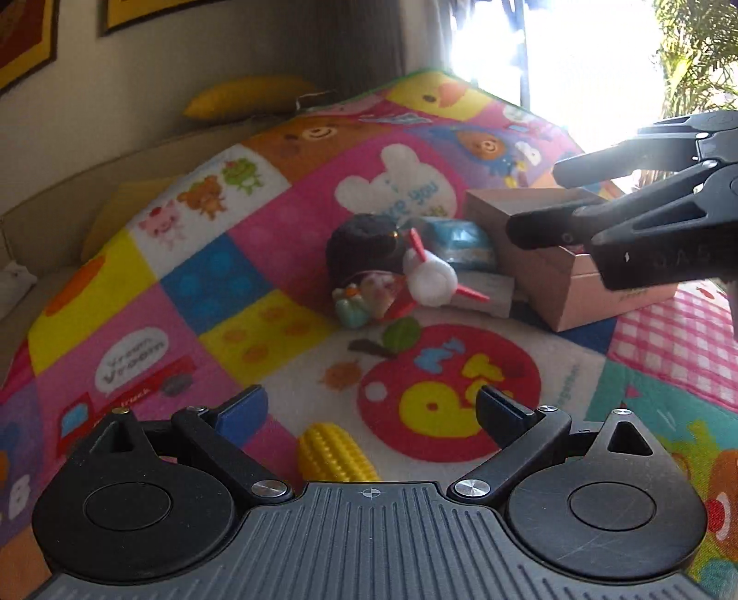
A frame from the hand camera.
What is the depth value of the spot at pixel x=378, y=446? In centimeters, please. ~18.7 centimeters
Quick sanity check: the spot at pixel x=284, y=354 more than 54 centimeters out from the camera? no
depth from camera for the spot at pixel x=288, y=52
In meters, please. ~0.977 meters
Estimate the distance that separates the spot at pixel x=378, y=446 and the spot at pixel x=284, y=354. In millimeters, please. ~117 millimeters
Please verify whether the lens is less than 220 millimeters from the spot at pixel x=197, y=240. no
